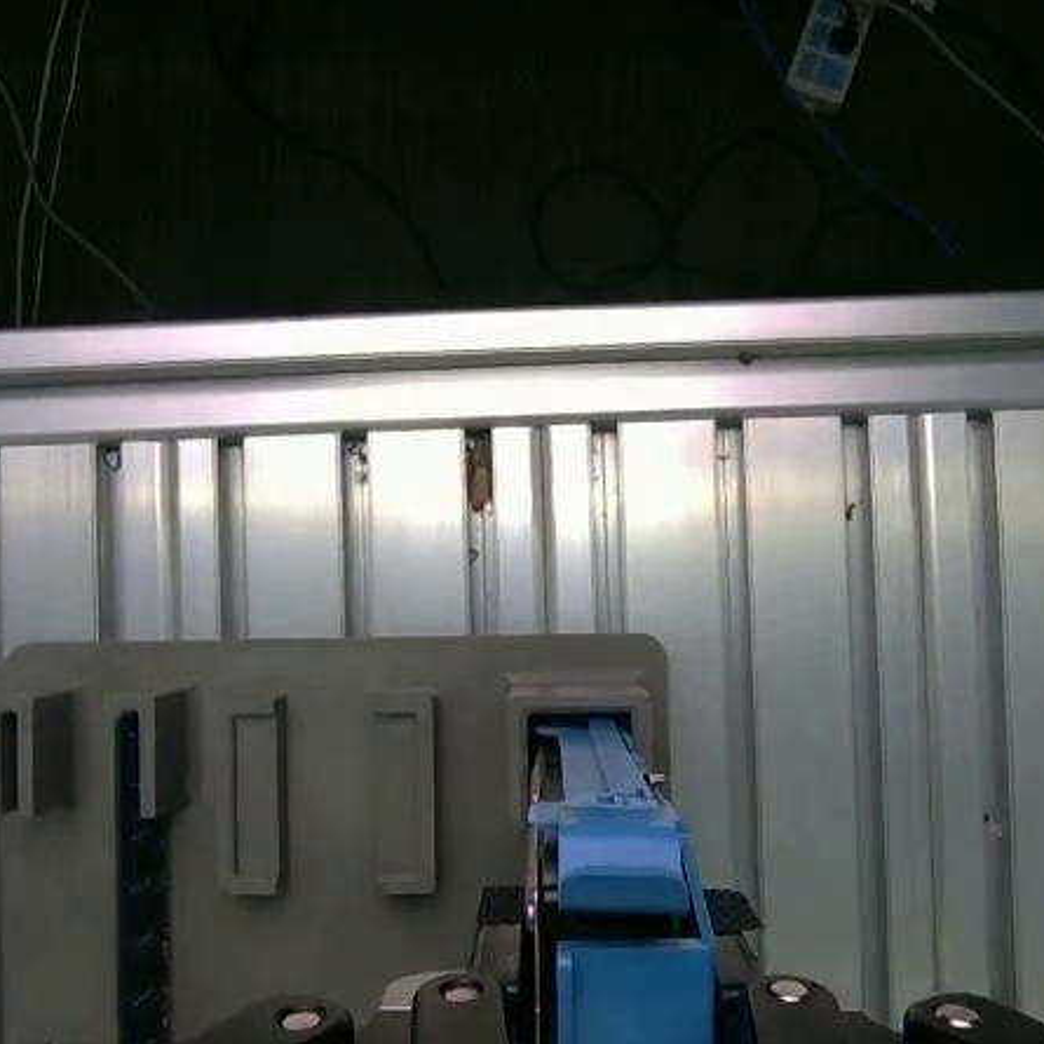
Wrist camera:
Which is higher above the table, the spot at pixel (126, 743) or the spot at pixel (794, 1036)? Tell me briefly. The one that's higher is the spot at pixel (794, 1036).
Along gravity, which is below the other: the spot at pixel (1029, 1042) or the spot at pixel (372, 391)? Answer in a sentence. Of the spot at pixel (1029, 1042) and the spot at pixel (372, 391), the spot at pixel (372, 391) is lower.
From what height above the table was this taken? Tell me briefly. The lens's height over the table is 11.6 inches.
